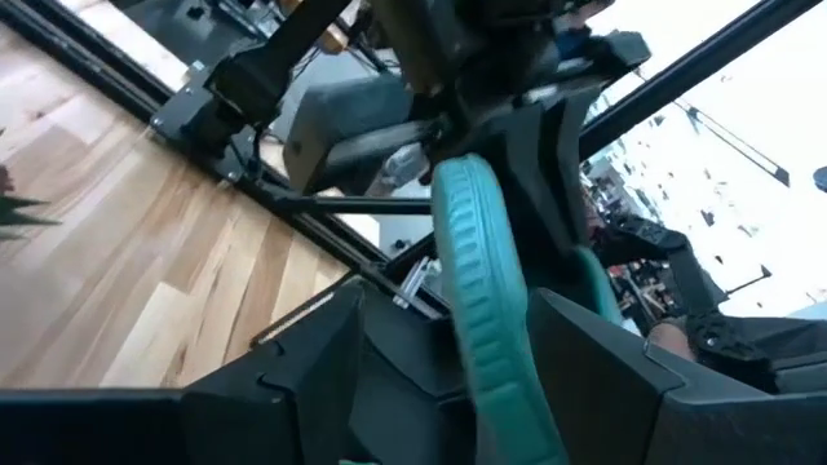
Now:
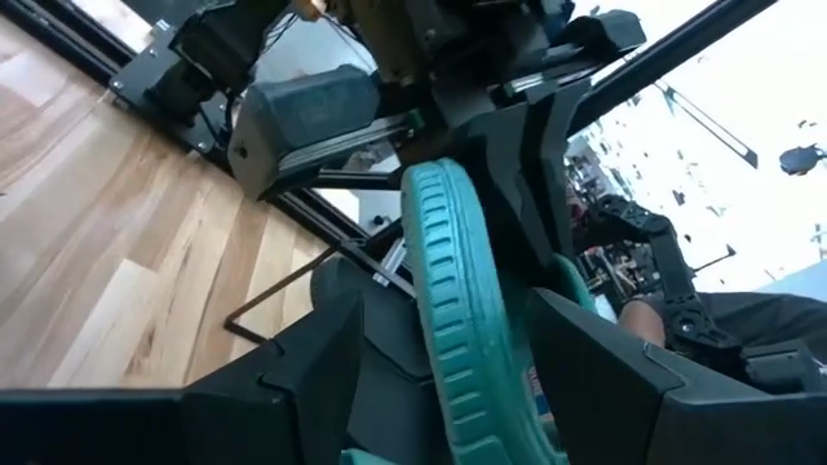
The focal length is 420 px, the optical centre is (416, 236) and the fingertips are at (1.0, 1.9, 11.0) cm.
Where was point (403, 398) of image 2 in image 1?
[421, 418]
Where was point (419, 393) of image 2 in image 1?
[437, 414]
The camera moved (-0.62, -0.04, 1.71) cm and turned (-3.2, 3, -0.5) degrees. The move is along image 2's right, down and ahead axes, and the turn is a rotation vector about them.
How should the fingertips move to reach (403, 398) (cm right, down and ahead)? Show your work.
Match in image 1: (421, 418)
Lens distortion: small
Without the rotation = (421, 418) rotated by (3.2, -3, 0.5) degrees = (398, 391)
Parallax in y = 391 - 398 = -7 px, too small to triangulate
Estimated depth ≈ 33.4 cm
Right of the camera = (x - centre x) · depth / focal length = (403 - 416) · 33.4 / 420 = -1.0 cm
Down from the camera = (y - centre y) · depth / focal length = (398 - 236) · 33.4 / 420 = 12.9 cm
From the fingertips = (right, down, depth) - fingertips = (-1.0, 12.9, 33.4) - (1.0, 1.9, 11.0) = (-2.0, 11.0, 22.4) cm
Between the fingers? no
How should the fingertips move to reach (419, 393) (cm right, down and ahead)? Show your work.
Match in image 1: (437, 414)
Lens distortion: small
Without the rotation = (437, 414) rotated by (3.2, -3, 0.5) degrees = (413, 387)
Parallax in x = 413 - 419 = -6 px, too small to triangulate
Estimated depth ≈ 35.4 cm
Right of the camera = (x - centre x) · depth / focal length = (419 - 416) · 35.4 / 420 = 0.3 cm
Down from the camera = (y - centre y) · depth / focal length = (393 - 236) · 35.4 / 420 = 13.2 cm
From the fingertips = (right, down, depth) - fingertips = (0.3, 13.2, 35.4) - (1.0, 1.9, 11.0) = (-0.7, 11.3, 24.4) cm
Between the fingers? no
